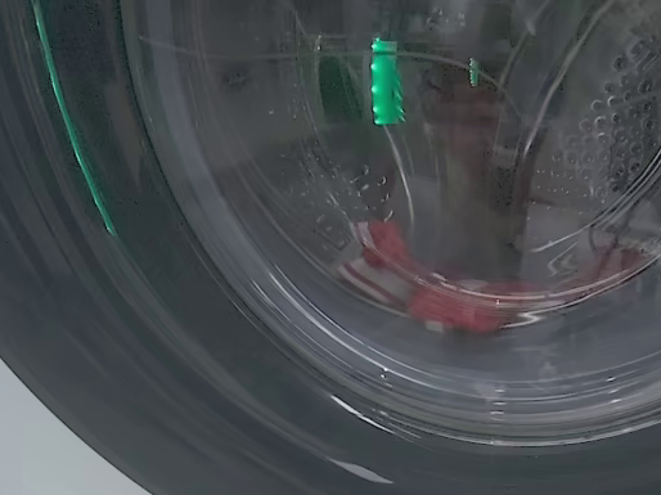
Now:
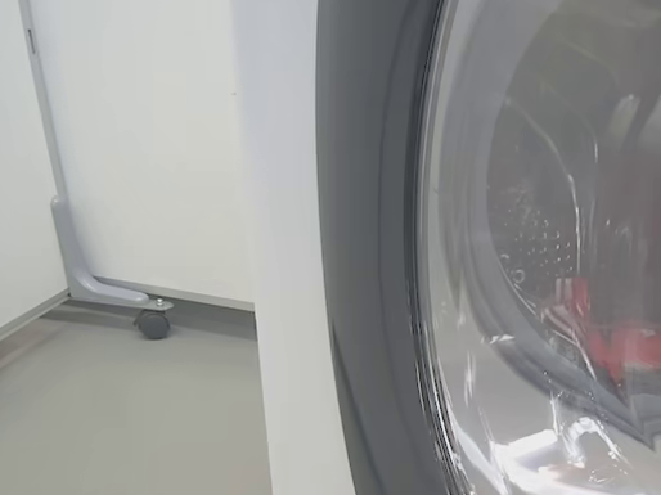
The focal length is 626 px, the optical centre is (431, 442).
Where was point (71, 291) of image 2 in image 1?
out of view
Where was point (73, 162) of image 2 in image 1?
out of view
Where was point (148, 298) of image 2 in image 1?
out of view
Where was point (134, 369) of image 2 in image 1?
out of view
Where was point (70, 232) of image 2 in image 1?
out of view
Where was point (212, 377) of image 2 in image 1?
out of view
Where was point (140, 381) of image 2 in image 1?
out of view
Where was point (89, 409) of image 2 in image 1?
out of view
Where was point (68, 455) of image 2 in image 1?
out of view
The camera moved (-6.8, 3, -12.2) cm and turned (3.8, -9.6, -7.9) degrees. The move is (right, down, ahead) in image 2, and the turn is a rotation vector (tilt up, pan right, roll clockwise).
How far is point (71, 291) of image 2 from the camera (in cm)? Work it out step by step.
Match in image 1: out of view, so can't triangulate
Estimated depth ≈ 103.8 cm
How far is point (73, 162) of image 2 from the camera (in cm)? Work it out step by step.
Match in image 1: out of view, so can't triangulate
Estimated depth ≈ 92.4 cm
